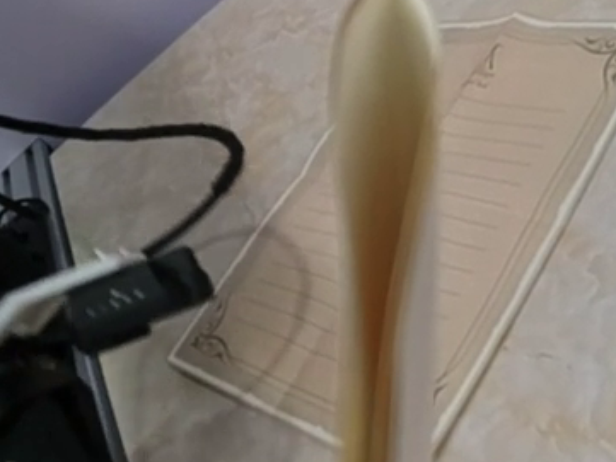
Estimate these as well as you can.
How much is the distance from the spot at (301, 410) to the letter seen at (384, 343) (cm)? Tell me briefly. The estimated distance from the letter seen at (384, 343) to the spot at (301, 410) is 4.9 centimetres.
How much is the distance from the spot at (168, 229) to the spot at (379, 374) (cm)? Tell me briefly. The estimated distance from the spot at (379, 374) to the spot at (168, 229) is 22.3 centimetres.
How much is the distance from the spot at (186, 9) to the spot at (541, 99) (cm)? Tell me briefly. The estimated distance from the spot at (541, 99) to the spot at (186, 9) is 44.0 centimetres.
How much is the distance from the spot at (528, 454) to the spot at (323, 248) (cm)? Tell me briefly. The estimated distance from the spot at (323, 248) to the spot at (528, 454) is 17.6 centimetres.
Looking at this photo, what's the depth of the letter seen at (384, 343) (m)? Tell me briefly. The letter seen at (384, 343) lies at roughly 0.382 metres from the camera.
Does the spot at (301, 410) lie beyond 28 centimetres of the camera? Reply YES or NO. YES.
